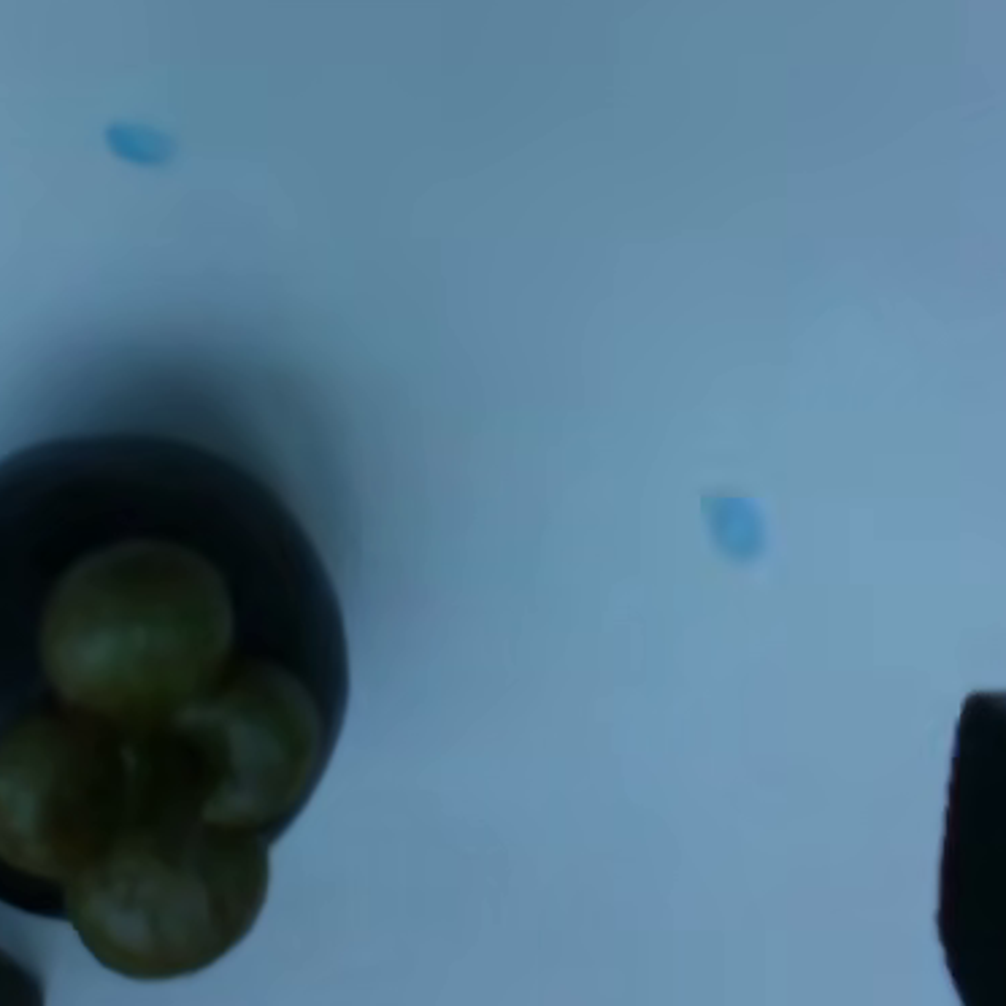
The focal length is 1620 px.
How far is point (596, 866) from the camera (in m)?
0.269
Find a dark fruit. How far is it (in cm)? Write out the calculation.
Pixel: (139, 617)
Edge pixels: (104, 716), (171, 544)
Span in the image = sqrt((171 - 104)**2 + (716 - 544)**2) = 185 px
Actual span ~ 2.2 cm
Depth = focal length * actual span / span in the image = 1620 * 2.2 / 185 = 19.3 cm
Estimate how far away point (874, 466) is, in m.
0.250
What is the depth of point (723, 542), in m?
0.253
